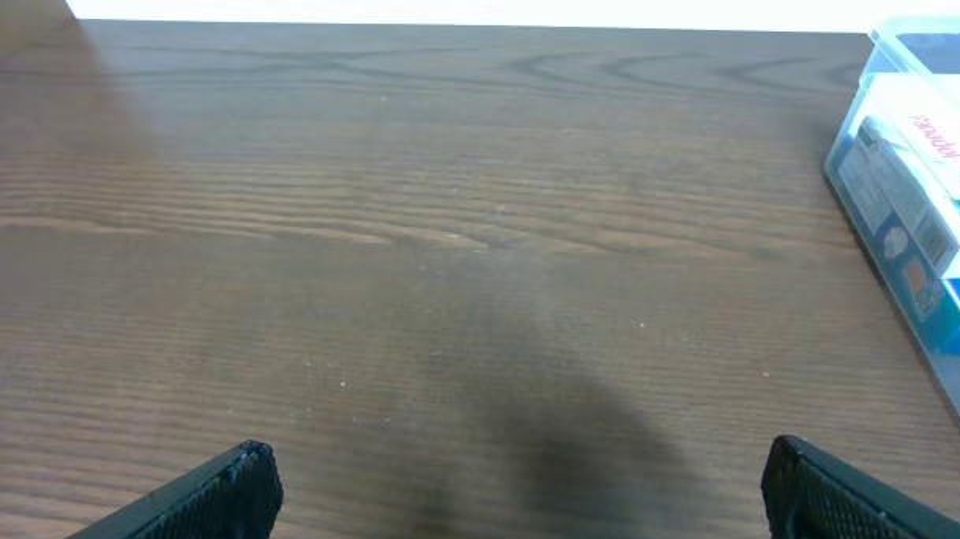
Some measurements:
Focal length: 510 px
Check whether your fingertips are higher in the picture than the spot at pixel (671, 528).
Yes
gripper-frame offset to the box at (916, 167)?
Right: 22.1 cm, up: 0.8 cm and forward: 20.4 cm
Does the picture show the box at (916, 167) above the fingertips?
Yes
